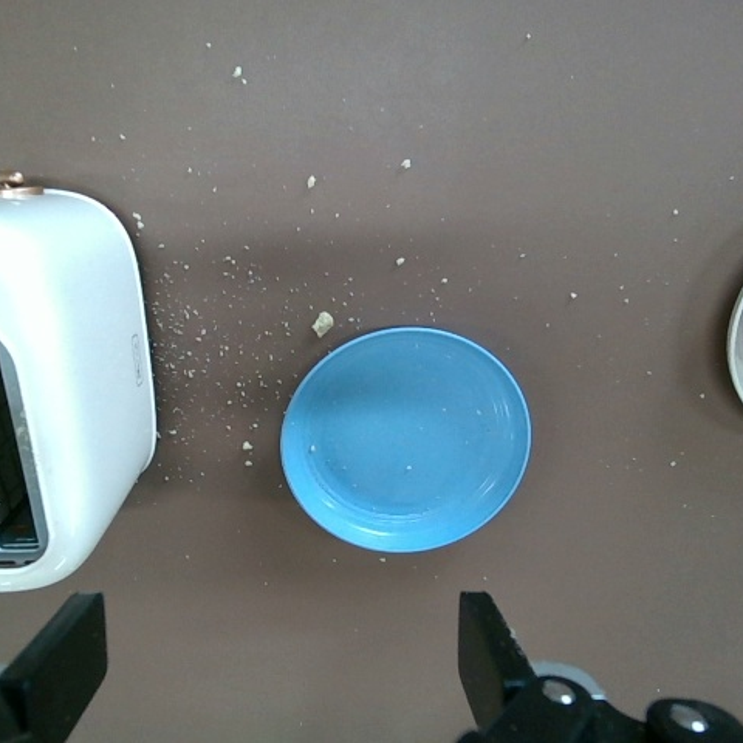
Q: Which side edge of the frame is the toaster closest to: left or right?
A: Left.
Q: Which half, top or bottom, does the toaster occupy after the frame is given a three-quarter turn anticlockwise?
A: Top.
